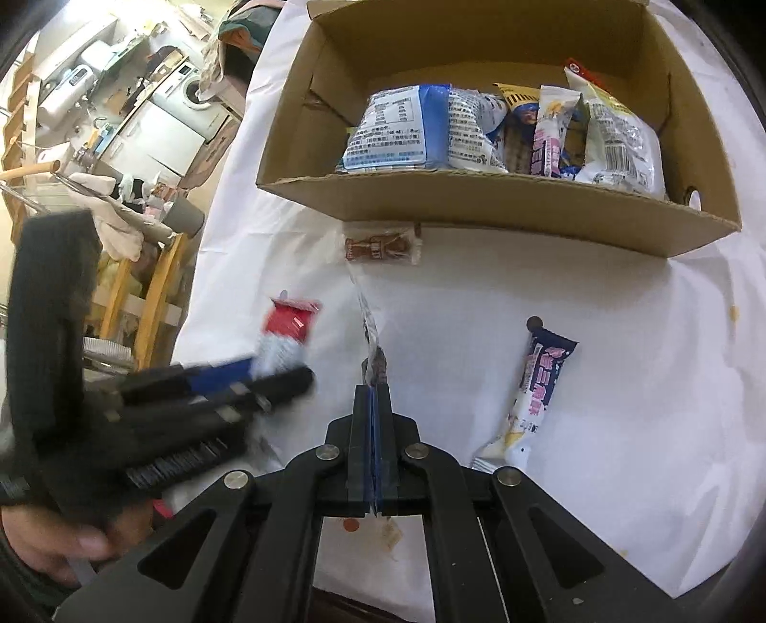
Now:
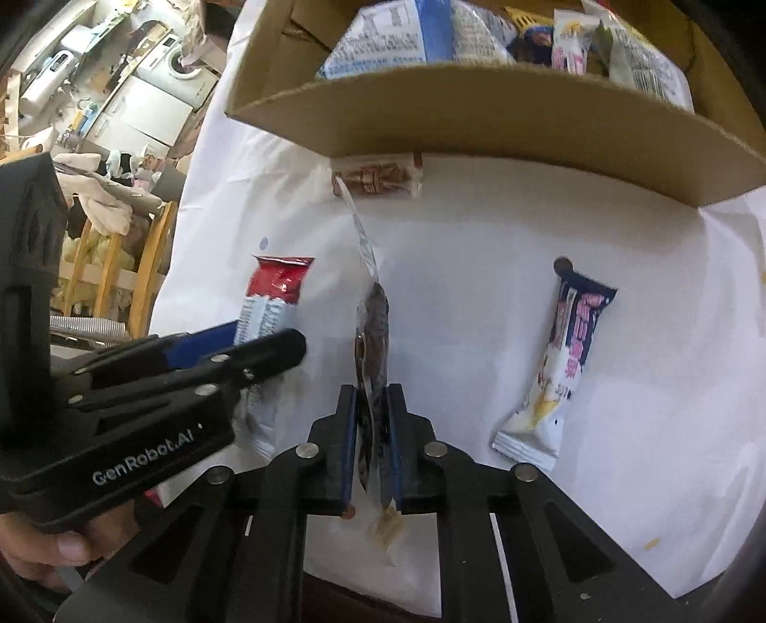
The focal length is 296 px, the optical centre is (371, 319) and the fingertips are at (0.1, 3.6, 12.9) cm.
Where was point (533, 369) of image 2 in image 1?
[505, 410]
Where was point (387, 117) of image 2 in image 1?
[393, 199]
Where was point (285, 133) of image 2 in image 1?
[305, 203]
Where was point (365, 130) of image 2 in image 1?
[374, 207]
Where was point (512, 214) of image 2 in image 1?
[495, 278]
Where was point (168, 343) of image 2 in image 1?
[192, 373]
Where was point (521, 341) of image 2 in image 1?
[496, 387]
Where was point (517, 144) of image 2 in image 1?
[501, 219]
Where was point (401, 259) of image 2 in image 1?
[402, 319]
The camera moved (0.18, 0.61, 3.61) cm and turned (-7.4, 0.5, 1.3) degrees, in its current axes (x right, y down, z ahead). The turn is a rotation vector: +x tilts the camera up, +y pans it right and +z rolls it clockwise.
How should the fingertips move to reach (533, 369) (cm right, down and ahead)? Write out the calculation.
Same point in image 1: (505, 410)
Lens distortion: too large to triangulate
Depth ≈ 12.0 cm
Right of the camera ≈ 7.5 cm
Down from the camera ≈ 2.3 cm
Offset = (right, down, depth) − fingertips = (7.5, 2.3, 12.0) − (0.1, 3.6, 12.9) = (7.4, -1.3, -0.9) cm
Between the fingers? no
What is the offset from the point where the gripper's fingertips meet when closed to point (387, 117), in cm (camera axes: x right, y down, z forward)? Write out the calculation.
Same point in image 1: (393, 199)
Lens distortion: too large to triangulate
Depth ≈ 11.9 cm
Right of the camera ≈ 0.8 cm
Down from the camera ≈ -9.8 cm
Offset = (right, down, depth) − fingertips = (0.8, -9.8, 11.9) − (0.1, 3.6, 12.9) = (0.7, -13.4, -1.0) cm
Between the fingers? no
